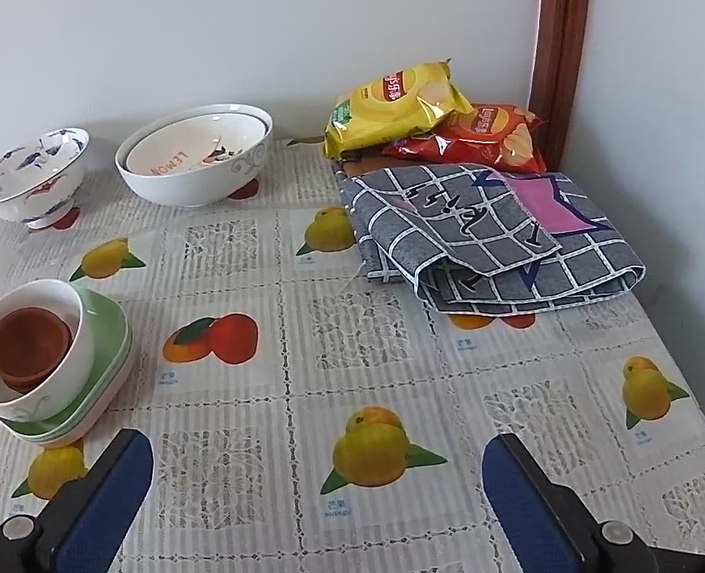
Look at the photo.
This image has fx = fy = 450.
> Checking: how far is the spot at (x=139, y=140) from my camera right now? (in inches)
~20.9 in
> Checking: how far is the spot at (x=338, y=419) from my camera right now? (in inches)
~12.6 in
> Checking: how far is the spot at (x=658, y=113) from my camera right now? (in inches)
~17.7 in
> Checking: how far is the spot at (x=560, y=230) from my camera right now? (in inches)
~16.7 in
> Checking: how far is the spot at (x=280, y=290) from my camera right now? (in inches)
~16.1 in
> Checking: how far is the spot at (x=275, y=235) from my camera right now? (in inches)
~18.3 in
